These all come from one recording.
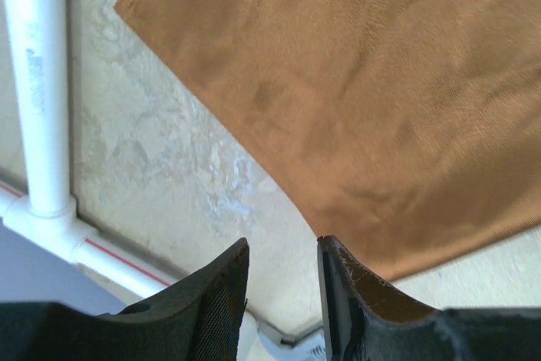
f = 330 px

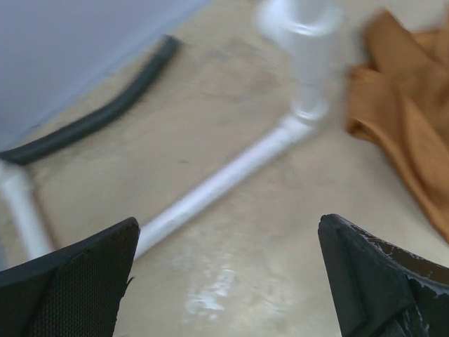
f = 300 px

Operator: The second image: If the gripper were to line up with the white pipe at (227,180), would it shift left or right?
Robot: Looks like left.
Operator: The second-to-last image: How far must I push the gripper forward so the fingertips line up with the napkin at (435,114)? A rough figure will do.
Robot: It's 2 inches.
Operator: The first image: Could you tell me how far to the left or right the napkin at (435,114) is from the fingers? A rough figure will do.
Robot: Probably 3 inches right.
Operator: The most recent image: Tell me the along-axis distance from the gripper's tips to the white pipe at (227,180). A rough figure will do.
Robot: About 5 inches, forward only.
